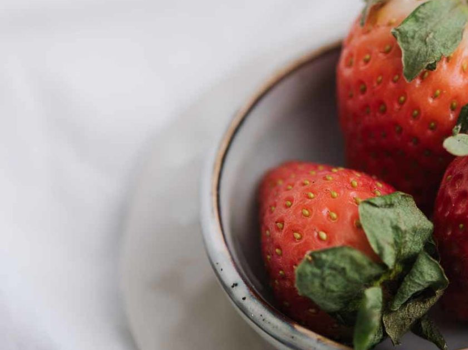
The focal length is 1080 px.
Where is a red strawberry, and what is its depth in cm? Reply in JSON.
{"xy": [415, 105], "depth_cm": 22.4}
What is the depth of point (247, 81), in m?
0.299
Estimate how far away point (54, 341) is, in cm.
25.4
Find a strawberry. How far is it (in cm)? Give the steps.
Pixel: (345, 251)
Edges: (269, 171), (441, 345)
Size in pixels = sqrt((441 - 269)**2 + (345 - 171)**2) = 245 px
Actual size ~ 4.6 cm
Distance from the camera = focal length * actual size / size in pixels = 1080 * 4.6 / 245 = 20.3 cm
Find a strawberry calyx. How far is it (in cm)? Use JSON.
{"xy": [379, 279], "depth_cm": 20.0}
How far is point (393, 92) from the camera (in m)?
0.225
